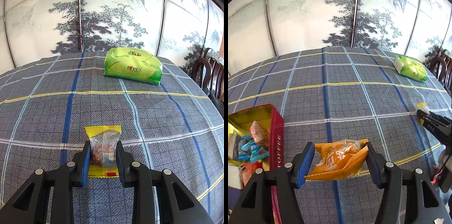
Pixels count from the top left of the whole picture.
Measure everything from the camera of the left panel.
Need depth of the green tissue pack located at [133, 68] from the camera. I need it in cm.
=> About 21.2 cm.
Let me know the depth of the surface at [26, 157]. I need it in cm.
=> It's about 10.0 cm away.
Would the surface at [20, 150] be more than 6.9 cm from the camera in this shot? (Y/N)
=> Y
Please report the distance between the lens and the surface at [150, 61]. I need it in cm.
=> I'd estimate 21.7 cm.
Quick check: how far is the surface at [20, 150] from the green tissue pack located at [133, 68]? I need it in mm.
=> Roughly 256 mm in a straight line.
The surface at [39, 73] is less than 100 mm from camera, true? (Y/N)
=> N
